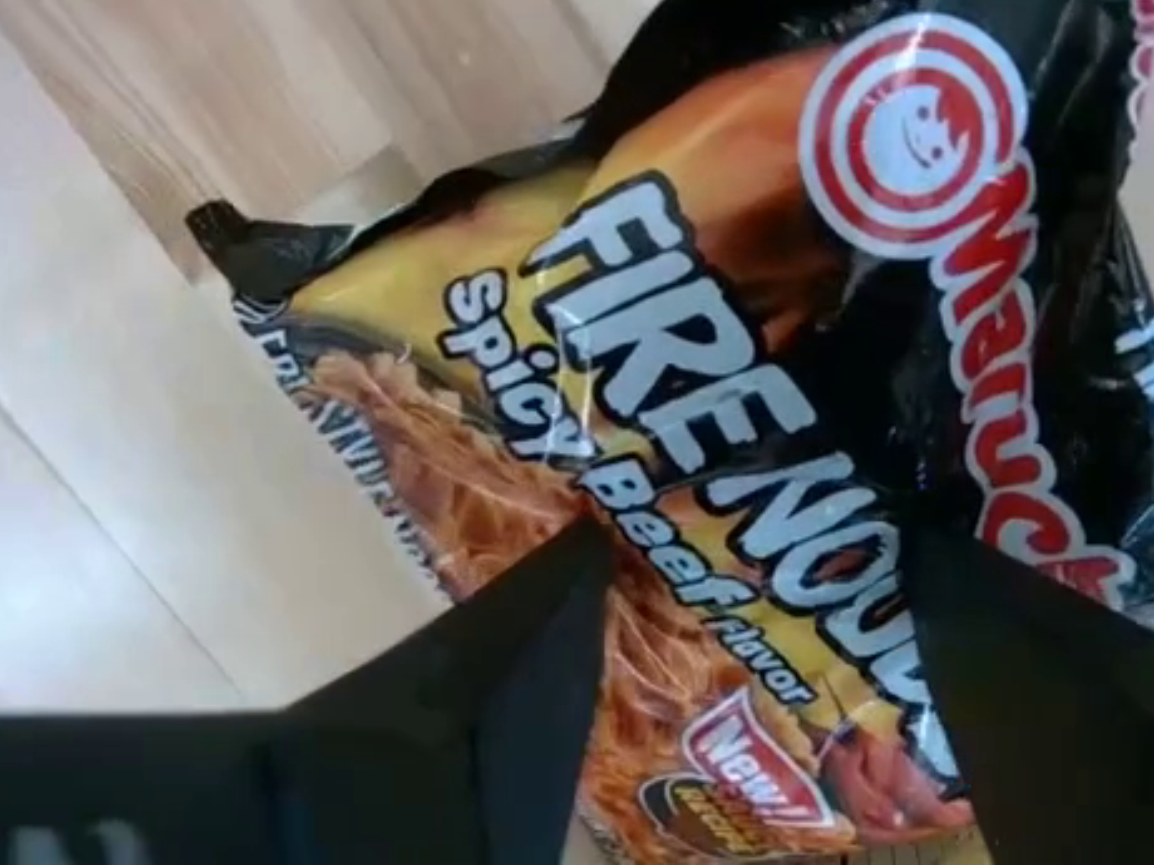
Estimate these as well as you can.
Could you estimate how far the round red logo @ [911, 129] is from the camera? 8 centimetres
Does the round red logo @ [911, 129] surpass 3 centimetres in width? no
